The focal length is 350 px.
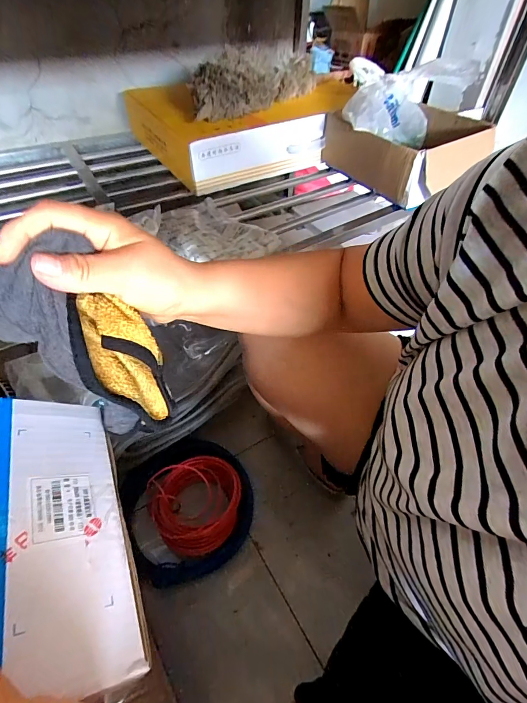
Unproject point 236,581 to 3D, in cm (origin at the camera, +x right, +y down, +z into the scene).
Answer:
(-4.9, 40.9, 62.9)

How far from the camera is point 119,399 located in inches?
9.89

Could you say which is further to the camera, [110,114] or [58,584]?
[110,114]

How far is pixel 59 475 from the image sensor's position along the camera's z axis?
256 mm

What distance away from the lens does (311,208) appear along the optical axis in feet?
3.29

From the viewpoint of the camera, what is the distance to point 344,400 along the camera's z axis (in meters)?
0.46

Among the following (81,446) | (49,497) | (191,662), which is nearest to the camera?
(49,497)

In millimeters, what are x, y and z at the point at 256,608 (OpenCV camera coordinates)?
(-11, 442, 609)

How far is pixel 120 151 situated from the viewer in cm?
96.2

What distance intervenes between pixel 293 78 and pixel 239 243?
632 mm

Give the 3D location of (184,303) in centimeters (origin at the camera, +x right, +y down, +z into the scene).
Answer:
(-5.8, -3.5, 26.0)

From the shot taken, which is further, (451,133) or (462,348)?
(451,133)

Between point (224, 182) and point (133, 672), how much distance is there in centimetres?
82.9

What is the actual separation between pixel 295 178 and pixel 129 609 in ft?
3.00

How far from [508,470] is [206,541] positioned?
578mm

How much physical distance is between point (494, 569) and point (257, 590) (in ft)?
1.81

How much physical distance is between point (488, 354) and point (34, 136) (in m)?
1.16

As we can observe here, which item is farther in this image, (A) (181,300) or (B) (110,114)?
(B) (110,114)

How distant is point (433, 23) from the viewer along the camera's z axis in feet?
6.71

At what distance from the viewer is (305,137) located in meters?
0.85

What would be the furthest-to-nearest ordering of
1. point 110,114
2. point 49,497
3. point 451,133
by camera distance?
point 110,114 > point 451,133 > point 49,497

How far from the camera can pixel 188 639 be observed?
22.37 inches

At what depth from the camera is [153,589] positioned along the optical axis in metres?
0.59
